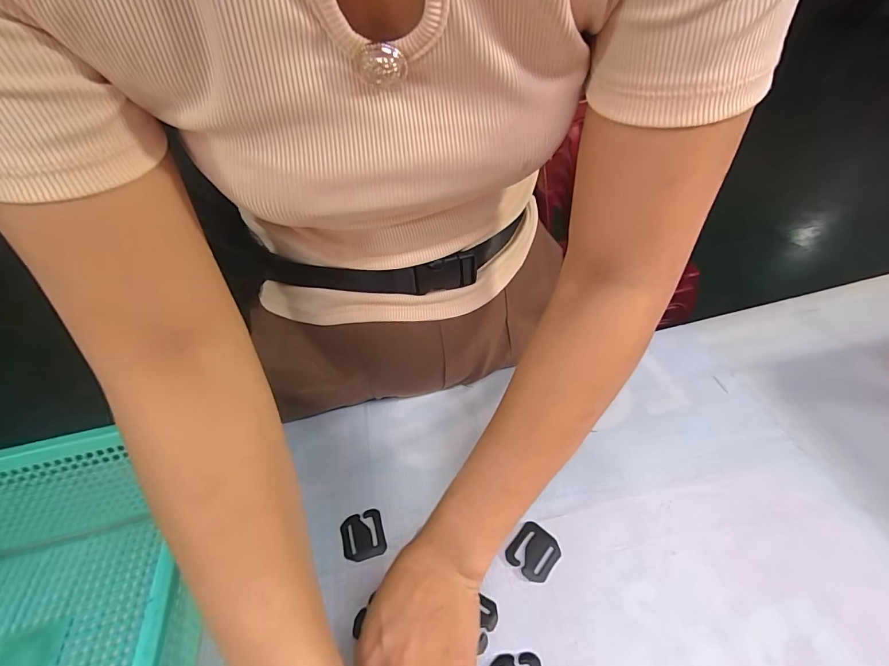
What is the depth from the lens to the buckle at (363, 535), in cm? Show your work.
Edge pixels: (355, 513), (365, 560)
True size parallel to the image plane ≈ 4.1 cm
Size in pixels = √((365 - 355)² + (560 - 513)²) = 48 px
Focal length ≈ 410 px
Distance from the camera = focal length × true size / size in pixels = 410 × 4.1 / 48 = 35.0 cm
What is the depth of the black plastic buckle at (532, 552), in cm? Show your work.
Edge pixels: (551, 534), (522, 576)
True size parallel to the image plane ≈ 4.1 cm
Size in pixels = √((551 - 522)² + (576 - 534)²) = 51 px
Distance from the camera = focal length × true size / size in pixels = 410 × 4.1 / 51 = 33.0 cm
